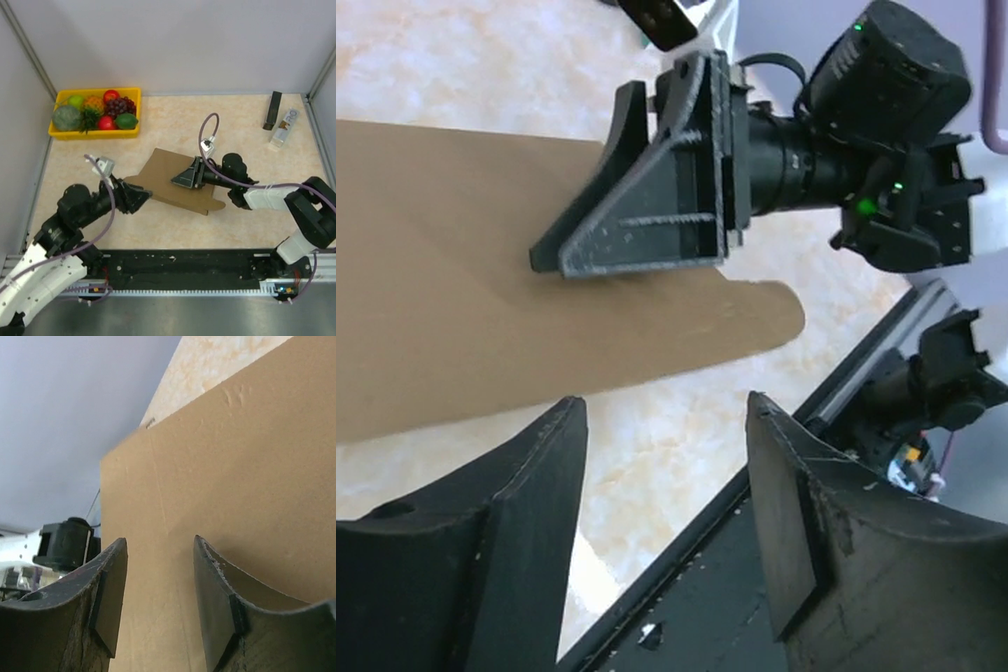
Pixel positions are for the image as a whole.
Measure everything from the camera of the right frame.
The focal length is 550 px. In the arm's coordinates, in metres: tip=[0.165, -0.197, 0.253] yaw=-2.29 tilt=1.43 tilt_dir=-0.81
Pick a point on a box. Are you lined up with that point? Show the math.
Box: pixel (416, 280)
Where the gripper would land if it went straight down: (462, 542)
Offset right in the picture ~ -0.066 m
Offset up in the picture ~ 0.096 m
Picture right, in the arm's axes = (cos(yaw), sin(yaw)) = (cos(-2.29), sin(-2.29)) = (-0.659, -0.752)
Picture up, in the arm's axes = (-sin(yaw), cos(yaw)) = (0.752, -0.659)
Move = offset right * picture right + offset up * picture up = -0.066 * (-0.659, -0.752) + 0.096 * (0.752, -0.659) = (0.116, -0.014) m
Goal = tip + move = (0.165, -0.197) + (0.116, -0.014) = (0.281, -0.211) m
Length of the move = sqrt(0.116**2 + (-0.014)**2) = 0.117 m
Lined up (within 0.02 m)? 0.117 >= 0.02, so no
